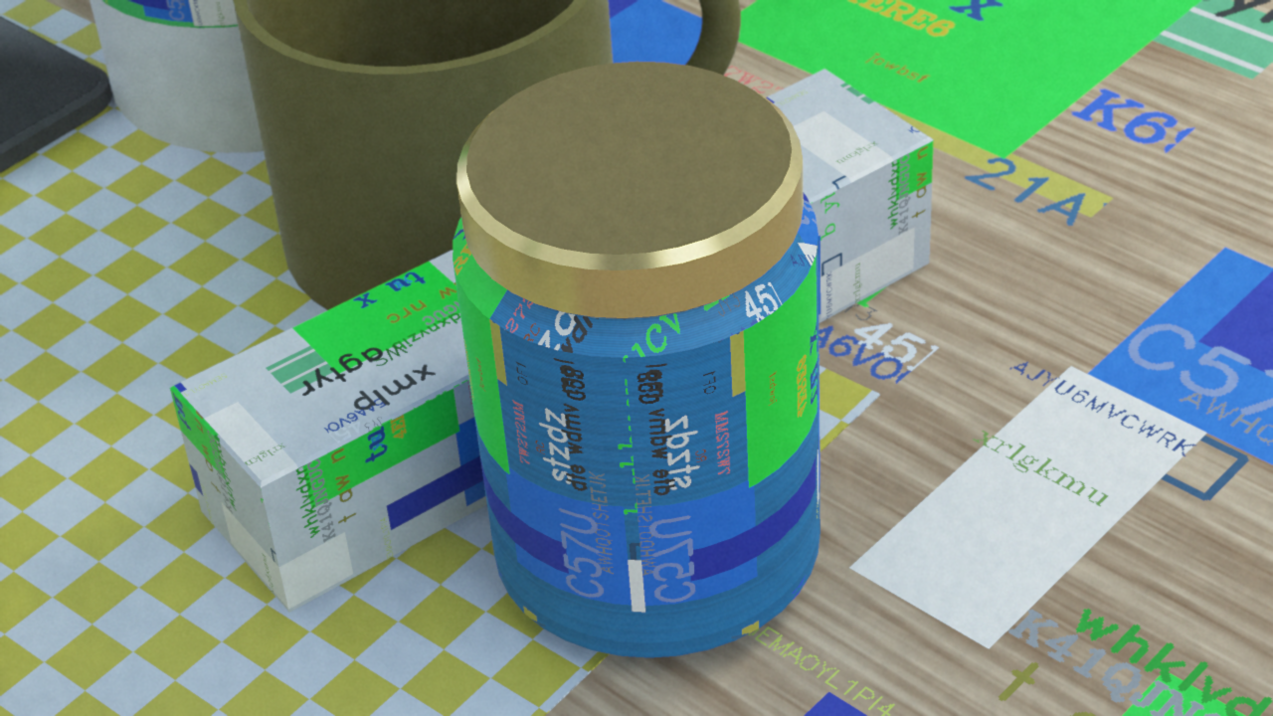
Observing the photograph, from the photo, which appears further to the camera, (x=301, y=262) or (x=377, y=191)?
(x=301, y=262)

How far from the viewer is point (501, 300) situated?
421 millimetres

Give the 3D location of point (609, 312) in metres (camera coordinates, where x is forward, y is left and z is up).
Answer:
(0.408, 0.005, 0.008)

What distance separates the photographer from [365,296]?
1.659 feet

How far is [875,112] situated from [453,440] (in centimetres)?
13.6

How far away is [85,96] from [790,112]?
0.205 metres

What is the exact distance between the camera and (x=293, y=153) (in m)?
0.534

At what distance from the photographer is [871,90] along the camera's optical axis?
623mm

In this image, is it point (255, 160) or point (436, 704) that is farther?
point (255, 160)

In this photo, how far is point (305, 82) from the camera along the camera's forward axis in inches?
20.24

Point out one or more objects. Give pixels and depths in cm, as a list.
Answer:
- jar [643, 354]: 41.1 cm

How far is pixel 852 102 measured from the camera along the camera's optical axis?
55.1cm

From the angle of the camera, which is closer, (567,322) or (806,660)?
(567,322)

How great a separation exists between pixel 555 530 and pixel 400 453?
5.1 centimetres

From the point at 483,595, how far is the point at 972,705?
0.349 feet

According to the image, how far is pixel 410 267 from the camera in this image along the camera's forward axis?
0.541 metres

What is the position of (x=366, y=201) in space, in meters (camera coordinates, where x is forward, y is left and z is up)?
(0.530, 0.063, 0.036)

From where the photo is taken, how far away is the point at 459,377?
0.483 metres
